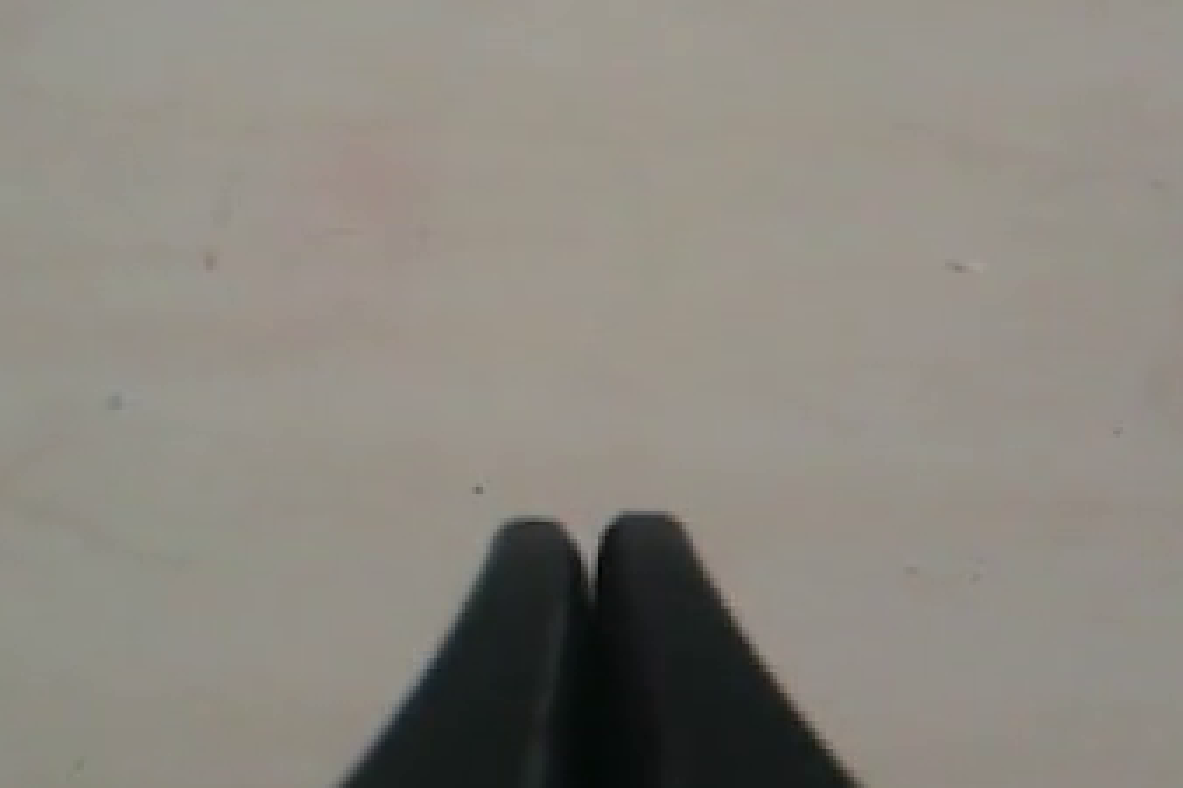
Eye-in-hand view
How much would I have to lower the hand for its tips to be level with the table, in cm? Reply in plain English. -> The fingertips are 17.4 centimetres off the table.
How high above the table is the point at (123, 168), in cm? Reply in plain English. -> Measured up from the table, the point at (123, 168) is at 0.0 centimetres.
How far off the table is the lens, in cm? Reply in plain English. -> The lens's height over the table is 27.0 centimetres.
